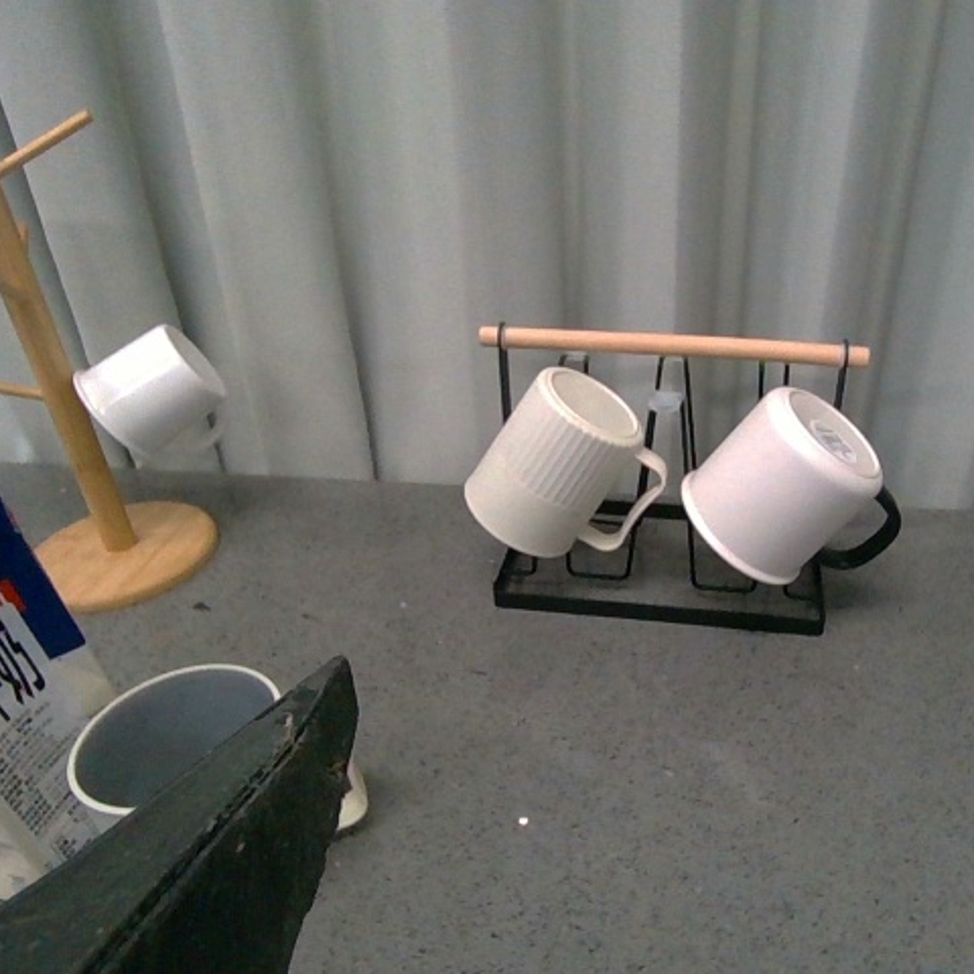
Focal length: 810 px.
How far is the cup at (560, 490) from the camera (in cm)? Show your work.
True size ≈ 11.5 cm
Opposite edges: (520, 551), (621, 399)
Size in pixels = √((621 − 520)² + (551 − 399)²) = 182 px
Distance = focal length × true size / size in pixels = 810 × 11.5 / 182 = 51.2 cm
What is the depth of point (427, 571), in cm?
59.7
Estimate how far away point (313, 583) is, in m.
0.58
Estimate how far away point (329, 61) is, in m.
0.56
